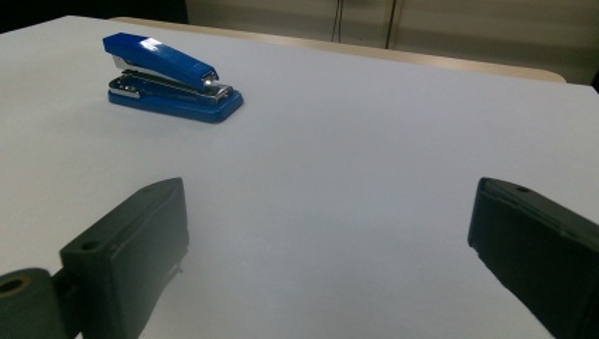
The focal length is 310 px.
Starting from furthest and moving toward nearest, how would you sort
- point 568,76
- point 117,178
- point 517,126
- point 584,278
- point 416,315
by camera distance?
point 568,76 > point 517,126 > point 117,178 > point 416,315 > point 584,278

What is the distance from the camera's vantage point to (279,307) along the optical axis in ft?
0.479

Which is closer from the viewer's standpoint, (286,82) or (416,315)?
(416,315)

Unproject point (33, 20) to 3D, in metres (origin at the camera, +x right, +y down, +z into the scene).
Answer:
(-0.689, -0.385, 0.792)

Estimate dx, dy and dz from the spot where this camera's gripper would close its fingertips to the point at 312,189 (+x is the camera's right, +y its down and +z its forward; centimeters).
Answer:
(0.0, 0.8, 9.5)

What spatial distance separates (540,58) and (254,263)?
153.5 cm

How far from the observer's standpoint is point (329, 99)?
1.003ft

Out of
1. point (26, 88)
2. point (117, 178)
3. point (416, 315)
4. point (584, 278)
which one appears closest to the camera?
point (584, 278)

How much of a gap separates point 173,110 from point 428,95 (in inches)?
9.79

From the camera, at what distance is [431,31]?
1.314 metres

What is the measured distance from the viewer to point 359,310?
0.145 metres

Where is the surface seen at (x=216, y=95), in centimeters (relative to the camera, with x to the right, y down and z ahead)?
(-7.3, -6.6, 27.4)

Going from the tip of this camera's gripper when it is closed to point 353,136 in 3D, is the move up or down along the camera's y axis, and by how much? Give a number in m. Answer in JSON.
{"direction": "up", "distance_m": 0.034}

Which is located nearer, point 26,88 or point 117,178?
point 117,178

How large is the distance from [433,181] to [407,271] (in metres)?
0.079

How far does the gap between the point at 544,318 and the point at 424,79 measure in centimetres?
31.1

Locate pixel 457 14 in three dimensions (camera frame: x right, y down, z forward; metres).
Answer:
(0.647, -0.631, 1.248)

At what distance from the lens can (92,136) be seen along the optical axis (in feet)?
0.845

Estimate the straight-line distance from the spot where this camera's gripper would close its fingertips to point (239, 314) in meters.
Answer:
0.079

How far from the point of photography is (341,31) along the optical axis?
142.2cm

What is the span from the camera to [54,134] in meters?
0.259

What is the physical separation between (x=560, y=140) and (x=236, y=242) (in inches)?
10.48

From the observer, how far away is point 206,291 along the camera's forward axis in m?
0.152

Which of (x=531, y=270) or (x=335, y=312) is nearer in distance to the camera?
(x=531, y=270)

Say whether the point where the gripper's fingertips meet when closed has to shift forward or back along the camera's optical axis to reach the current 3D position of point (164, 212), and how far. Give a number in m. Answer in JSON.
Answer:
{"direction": "back", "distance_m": 0.035}

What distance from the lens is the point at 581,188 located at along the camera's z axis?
0.205 metres

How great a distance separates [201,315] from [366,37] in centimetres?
148.1
